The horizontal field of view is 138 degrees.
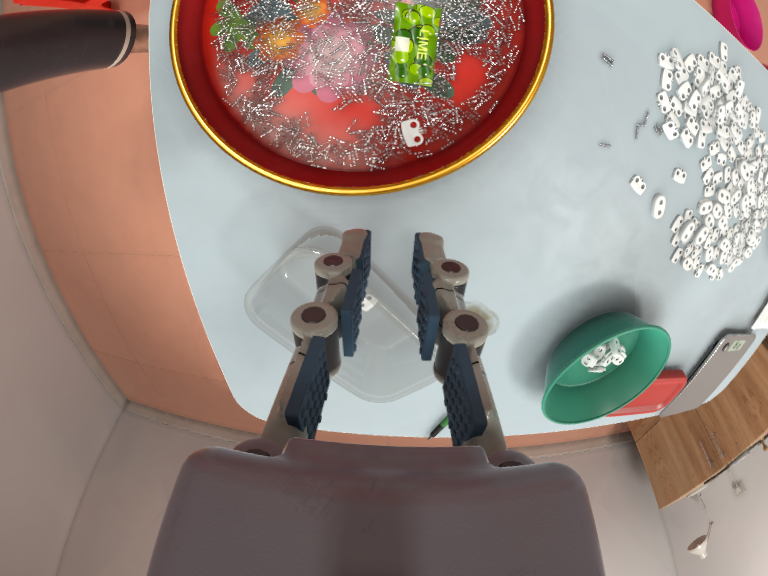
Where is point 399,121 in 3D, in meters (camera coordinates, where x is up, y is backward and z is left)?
(0.111, -0.193, -0.010)

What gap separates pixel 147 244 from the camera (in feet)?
3.46

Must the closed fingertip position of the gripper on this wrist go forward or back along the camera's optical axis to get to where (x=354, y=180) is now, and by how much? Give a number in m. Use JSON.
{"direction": "forward", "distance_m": 0.068}

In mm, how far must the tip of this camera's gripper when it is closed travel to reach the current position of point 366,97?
126

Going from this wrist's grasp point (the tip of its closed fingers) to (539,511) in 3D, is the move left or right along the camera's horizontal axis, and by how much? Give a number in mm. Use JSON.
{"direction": "right", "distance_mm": 22}

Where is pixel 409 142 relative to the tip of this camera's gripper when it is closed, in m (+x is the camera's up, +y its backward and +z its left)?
(0.090, -0.058, -0.014)

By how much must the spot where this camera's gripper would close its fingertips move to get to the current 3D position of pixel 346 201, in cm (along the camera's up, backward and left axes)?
(5.8, -9.3, 3.1)

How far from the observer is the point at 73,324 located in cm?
136.2

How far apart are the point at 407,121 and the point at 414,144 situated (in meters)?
0.02

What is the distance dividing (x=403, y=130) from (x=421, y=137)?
0.01 m

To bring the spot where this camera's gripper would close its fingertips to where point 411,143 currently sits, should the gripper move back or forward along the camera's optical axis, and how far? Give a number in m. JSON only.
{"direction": "forward", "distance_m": 0.059}

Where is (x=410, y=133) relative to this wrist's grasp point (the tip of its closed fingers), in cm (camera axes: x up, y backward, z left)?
(9.5, -5.5, -1.4)

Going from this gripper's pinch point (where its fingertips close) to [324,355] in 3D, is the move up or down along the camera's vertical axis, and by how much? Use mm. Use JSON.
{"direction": "down", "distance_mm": 27}

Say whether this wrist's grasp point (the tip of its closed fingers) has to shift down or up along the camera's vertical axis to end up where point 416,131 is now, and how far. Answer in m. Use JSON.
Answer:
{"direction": "up", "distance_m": 0.096}

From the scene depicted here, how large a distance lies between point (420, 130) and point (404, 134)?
0.01m

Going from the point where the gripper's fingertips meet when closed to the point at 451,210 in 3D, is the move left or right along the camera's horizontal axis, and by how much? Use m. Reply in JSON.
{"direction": "right", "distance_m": 0.048}

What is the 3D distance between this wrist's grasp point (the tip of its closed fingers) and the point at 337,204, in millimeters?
117

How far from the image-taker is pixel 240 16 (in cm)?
14.5

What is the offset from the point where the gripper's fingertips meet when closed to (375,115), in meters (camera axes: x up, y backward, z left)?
(0.107, -0.051, 0.009)

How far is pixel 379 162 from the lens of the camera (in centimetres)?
20.7
